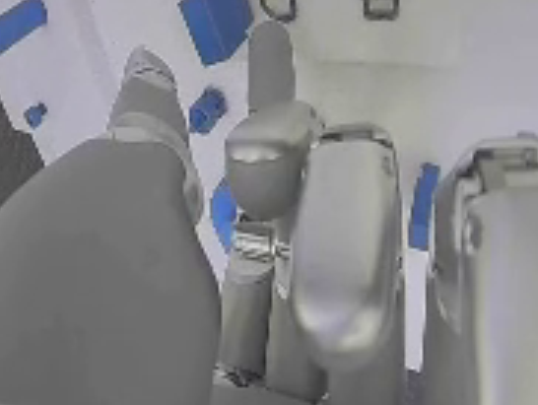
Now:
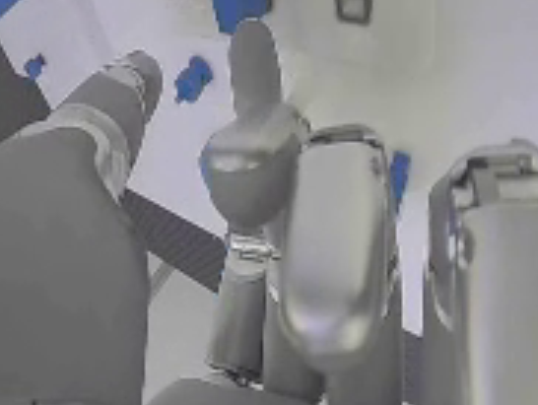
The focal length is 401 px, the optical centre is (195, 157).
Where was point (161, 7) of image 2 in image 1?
[174, 33]
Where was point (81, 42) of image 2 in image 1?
[87, 81]
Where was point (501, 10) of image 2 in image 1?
out of view
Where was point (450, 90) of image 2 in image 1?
[474, 82]
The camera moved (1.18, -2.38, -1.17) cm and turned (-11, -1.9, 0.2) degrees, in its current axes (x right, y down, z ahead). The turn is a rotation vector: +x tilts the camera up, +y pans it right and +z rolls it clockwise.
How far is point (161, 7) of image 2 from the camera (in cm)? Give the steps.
Same point in image 1: (174, 33)
Lens distortion: too large to triangulate
Estimated depth: about 18.2 cm
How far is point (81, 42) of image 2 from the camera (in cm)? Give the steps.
Same point in image 1: (87, 81)
Lens distortion: too large to triangulate
Estimated depth: about 23.4 cm
